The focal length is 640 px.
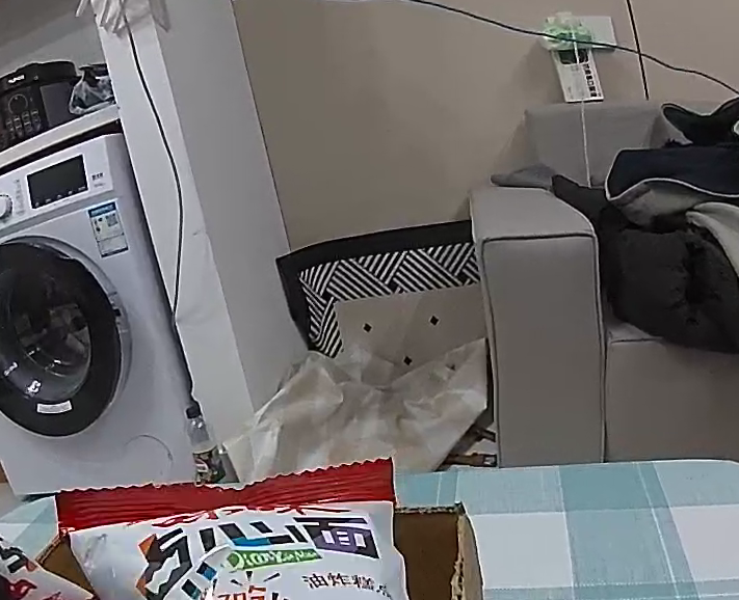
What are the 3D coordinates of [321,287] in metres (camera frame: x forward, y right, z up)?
(1.803, -0.132, 0.037)

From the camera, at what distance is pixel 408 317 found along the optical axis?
1815mm

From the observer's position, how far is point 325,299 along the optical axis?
5.968ft

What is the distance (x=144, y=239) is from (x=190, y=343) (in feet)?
0.822

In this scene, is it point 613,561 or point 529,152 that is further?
point 529,152

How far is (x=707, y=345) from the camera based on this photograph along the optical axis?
2.984 ft

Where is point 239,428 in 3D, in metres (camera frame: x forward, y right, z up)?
(1.370, -0.287, -0.281)

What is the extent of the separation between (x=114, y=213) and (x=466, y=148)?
2.971 ft

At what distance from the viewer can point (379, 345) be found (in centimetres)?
184.7

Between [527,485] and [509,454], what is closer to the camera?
[527,485]

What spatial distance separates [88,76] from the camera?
1.297 m

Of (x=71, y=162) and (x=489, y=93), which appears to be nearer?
(x=71, y=162)

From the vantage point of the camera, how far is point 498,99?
1626mm

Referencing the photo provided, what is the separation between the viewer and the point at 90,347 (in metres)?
1.292

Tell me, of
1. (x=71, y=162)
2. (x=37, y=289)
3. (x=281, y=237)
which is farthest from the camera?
(x=281, y=237)

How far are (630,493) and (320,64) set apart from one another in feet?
5.008

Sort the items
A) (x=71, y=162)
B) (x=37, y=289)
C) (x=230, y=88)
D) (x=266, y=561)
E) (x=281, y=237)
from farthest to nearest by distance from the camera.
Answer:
1. (x=281, y=237)
2. (x=230, y=88)
3. (x=37, y=289)
4. (x=71, y=162)
5. (x=266, y=561)

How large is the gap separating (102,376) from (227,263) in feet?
1.206

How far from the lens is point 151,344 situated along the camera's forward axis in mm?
1329

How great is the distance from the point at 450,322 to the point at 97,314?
0.958m

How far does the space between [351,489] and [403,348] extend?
1.692m

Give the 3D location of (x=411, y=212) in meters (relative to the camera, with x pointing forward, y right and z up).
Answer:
(1.754, 0.116, 0.245)

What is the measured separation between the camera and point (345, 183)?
1.758 metres
